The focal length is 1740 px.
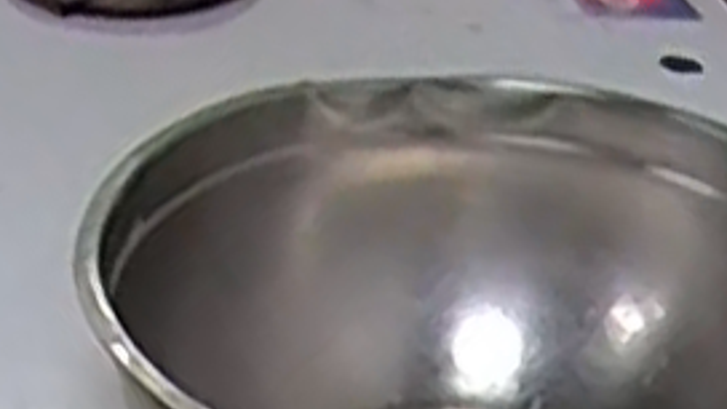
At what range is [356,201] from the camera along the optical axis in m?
0.82

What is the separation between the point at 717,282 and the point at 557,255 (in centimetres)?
7.6

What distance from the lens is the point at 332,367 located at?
834mm

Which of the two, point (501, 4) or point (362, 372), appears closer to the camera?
point (362, 372)

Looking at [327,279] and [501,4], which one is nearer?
[327,279]

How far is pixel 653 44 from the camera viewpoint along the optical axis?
54.42 inches

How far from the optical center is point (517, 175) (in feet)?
2.67

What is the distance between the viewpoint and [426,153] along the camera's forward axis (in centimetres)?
85.8

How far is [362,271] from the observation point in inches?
32.43

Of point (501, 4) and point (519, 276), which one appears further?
point (501, 4)

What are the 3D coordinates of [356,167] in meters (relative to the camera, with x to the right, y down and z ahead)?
(-0.003, -0.018, 0.838)

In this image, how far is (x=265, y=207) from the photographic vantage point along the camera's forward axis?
2.697 ft

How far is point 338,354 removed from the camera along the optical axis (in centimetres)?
83.3

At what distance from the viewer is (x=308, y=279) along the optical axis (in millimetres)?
815

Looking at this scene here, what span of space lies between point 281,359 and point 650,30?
69.7cm

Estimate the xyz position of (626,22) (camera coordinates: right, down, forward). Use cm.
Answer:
(21.3, -14.7, 141.8)

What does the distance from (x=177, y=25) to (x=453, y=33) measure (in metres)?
0.29

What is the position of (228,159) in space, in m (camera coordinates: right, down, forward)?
(-0.064, -0.022, 0.835)

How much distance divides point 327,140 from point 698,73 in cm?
55.5

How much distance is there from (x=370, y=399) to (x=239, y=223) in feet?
0.36

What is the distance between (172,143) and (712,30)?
27.38 inches
